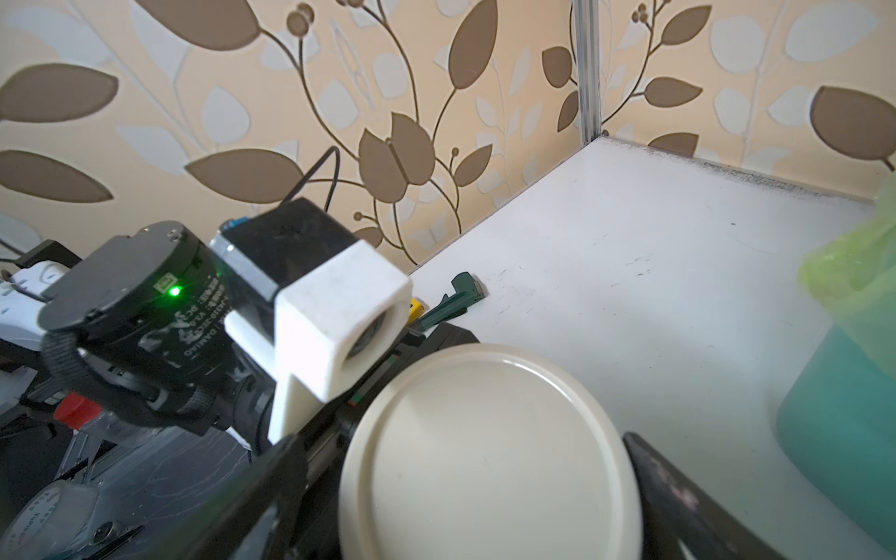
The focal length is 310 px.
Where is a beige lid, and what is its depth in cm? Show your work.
Pixel: (486, 467)
Edge pixels: (347, 452), (625, 452)
Size in the image = 625 − 347 = 278 px
Physical size ≈ 7.8 cm
Depth = focal length × physical size / size in the image = 310 × 7.8 / 278 = 8.7 cm
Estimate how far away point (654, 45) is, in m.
0.564
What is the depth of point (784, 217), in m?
0.448
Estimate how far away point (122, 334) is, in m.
0.136
